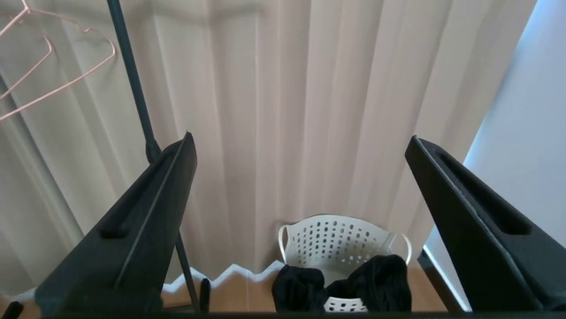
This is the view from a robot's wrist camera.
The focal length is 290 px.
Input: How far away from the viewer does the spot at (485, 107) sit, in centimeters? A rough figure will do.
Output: 91 centimeters
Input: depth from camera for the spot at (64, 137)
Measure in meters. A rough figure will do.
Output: 0.81 meters
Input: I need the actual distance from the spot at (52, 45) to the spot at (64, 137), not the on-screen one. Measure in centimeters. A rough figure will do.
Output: 26 centimeters
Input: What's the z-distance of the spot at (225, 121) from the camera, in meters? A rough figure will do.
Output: 0.90 meters
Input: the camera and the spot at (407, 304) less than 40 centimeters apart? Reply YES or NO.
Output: NO
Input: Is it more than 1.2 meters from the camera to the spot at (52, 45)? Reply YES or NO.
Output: NO
